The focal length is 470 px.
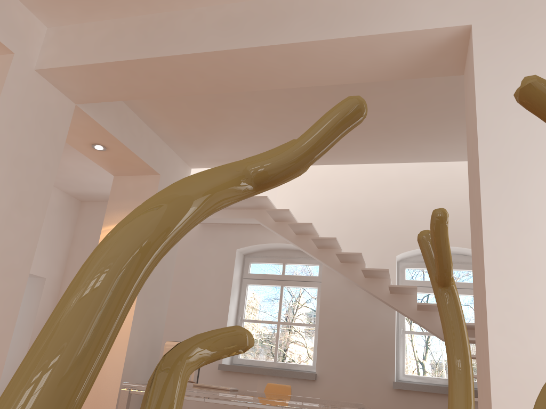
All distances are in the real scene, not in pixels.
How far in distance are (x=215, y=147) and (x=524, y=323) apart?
408 centimetres

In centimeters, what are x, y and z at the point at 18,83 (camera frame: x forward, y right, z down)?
(353, -190, -90)

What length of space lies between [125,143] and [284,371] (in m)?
3.50

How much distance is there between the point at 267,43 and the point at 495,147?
5.13 feet

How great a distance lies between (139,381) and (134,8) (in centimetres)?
372

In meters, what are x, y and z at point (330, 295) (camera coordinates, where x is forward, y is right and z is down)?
(6.40, 0.78, 1.23)

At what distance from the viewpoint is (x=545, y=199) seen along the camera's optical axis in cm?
232

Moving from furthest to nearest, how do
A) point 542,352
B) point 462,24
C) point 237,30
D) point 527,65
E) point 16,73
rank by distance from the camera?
point 16,73 > point 237,30 > point 462,24 > point 527,65 > point 542,352

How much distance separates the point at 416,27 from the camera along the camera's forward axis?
286cm

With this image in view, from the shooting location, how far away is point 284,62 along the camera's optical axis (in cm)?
328

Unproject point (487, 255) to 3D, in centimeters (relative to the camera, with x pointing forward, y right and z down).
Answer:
(230, 104, 25)

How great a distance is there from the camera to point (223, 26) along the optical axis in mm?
3291

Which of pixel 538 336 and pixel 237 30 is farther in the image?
pixel 237 30

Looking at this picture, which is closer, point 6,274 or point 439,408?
point 6,274

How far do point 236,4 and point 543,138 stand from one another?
216 centimetres

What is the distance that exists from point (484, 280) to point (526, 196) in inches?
18.9

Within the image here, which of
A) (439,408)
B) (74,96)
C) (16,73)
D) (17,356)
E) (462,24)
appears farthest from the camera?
(17,356)

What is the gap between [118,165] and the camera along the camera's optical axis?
17.6 ft

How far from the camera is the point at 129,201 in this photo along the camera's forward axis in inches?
216

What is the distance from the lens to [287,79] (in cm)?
346

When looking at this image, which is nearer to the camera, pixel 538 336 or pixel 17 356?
pixel 538 336

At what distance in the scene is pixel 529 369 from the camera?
2.09 metres

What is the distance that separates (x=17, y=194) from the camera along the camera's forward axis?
3.51 meters
